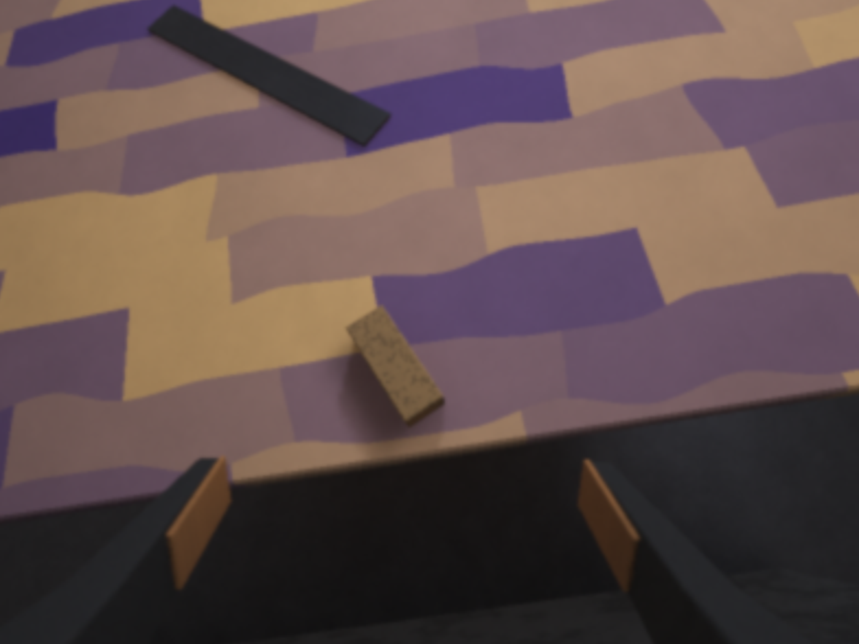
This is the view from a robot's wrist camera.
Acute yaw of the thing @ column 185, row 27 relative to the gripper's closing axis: 35 degrees
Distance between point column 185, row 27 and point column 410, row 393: 35.6 centimetres
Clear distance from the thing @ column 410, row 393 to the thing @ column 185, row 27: 12.8 centimetres
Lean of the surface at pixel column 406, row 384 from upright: 90 degrees
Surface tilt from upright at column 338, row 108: 90 degrees
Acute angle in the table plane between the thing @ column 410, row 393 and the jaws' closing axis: 57 degrees
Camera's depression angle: 69 degrees
